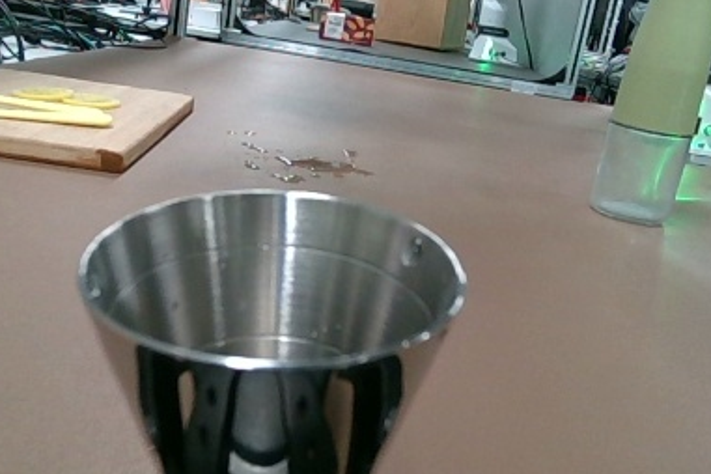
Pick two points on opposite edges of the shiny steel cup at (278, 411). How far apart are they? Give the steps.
True size: about 3.9 cm
Endpoints: (98, 325), (376, 458)
Apparent size = sqrt((376 - 98)^2 + (458 - 325)^2) = 308 px
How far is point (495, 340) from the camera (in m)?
0.363
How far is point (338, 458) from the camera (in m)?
0.089
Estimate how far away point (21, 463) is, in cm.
22.3
